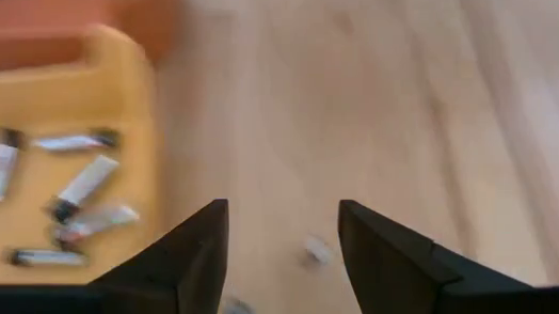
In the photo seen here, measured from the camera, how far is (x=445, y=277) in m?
0.062

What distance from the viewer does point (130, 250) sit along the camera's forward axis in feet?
0.647

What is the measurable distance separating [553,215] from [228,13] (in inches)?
10.69

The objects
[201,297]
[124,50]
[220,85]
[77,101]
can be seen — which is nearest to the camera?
[201,297]

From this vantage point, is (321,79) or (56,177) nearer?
(56,177)

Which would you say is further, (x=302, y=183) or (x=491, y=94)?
(x=491, y=94)

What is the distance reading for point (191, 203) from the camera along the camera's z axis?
21.8 centimetres

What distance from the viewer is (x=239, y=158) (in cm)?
23.2

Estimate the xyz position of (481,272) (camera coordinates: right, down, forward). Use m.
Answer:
(0.036, 0.021, 0.064)

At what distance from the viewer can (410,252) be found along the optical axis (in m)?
0.071

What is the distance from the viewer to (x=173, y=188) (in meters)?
0.221

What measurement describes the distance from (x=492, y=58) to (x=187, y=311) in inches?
11.91

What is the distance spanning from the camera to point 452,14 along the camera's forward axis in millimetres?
294

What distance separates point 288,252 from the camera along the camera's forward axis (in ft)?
0.686

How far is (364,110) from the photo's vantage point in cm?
25.2

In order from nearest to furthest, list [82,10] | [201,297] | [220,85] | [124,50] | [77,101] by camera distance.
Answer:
1. [201,297]
2. [124,50]
3. [77,101]
4. [220,85]
5. [82,10]

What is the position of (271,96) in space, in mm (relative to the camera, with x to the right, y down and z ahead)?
(-6, -44, 253)

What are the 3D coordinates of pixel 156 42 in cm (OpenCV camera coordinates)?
(-8.8, -8.2, 24.0)

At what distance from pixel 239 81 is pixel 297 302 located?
156mm

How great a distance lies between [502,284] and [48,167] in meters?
0.245

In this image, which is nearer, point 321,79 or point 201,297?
point 201,297

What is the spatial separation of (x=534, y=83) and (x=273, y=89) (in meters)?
0.198

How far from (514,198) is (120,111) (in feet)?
0.867
